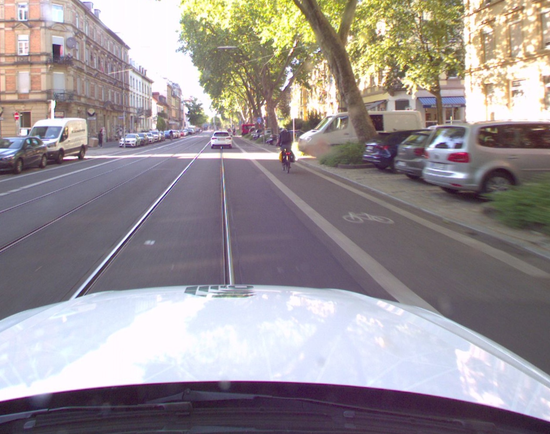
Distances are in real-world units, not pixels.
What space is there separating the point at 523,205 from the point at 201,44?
140ft

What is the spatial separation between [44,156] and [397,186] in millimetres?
16319

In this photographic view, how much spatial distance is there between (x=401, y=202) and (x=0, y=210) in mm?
8480

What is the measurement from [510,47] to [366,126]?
46.0ft

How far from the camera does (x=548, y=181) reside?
745 cm

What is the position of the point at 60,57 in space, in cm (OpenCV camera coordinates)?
(-2340, -1680, 4083)

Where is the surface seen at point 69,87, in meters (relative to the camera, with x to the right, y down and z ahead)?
(-20.53, -12.44, 38.05)

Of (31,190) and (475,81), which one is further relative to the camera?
(475,81)

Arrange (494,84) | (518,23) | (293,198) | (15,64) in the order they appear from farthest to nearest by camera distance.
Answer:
1. (15,64)
2. (494,84)
3. (518,23)
4. (293,198)

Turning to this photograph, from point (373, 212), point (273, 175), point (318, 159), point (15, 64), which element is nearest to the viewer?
point (373, 212)

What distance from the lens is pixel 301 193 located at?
10.8 m

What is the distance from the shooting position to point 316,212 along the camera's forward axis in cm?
841

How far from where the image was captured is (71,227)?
260 inches

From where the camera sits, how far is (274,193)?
1047cm

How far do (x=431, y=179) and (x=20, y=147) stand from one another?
15953 mm

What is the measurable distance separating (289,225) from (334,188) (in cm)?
481

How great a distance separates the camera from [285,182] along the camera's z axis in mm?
12741

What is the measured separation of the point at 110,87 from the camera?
2096 inches

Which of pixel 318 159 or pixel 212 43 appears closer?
pixel 318 159

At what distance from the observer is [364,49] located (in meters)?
30.1

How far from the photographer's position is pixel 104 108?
49842 mm

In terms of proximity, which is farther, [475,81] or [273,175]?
[475,81]

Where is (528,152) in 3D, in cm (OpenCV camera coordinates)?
(493, -134, 908)
